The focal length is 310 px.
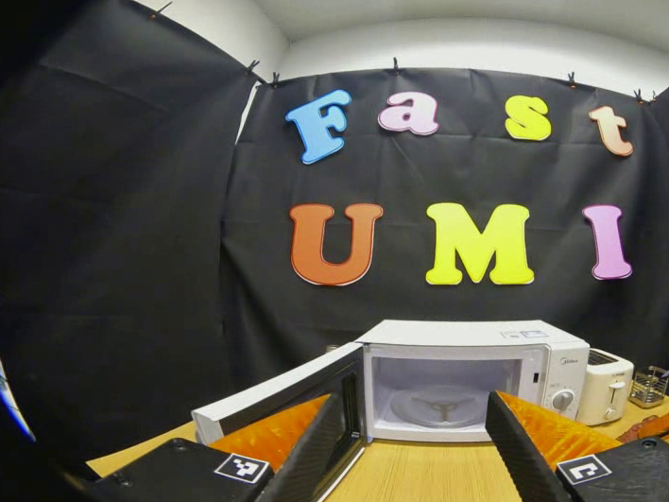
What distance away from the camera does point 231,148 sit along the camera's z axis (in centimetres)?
104.4

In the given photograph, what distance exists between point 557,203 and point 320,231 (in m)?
0.787

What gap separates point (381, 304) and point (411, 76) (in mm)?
1024

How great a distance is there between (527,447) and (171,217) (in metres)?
1.006

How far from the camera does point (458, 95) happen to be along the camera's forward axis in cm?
96.1

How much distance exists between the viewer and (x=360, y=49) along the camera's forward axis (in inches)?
45.28

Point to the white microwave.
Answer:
[473, 365]

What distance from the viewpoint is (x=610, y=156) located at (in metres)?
0.706

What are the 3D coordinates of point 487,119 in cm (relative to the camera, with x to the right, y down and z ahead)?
(52.0, -56.6, 91.3)

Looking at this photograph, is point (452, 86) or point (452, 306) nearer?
point (452, 306)

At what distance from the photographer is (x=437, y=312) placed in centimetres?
85.0

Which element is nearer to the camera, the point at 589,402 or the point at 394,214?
the point at 589,402

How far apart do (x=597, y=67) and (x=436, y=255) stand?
1419 millimetres

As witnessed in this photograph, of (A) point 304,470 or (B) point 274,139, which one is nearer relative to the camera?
(A) point 304,470

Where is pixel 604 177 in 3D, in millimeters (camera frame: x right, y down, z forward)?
(905, -323, 711)

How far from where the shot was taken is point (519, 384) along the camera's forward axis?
381 millimetres

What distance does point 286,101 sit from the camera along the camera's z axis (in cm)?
112.4

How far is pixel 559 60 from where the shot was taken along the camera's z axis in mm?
873
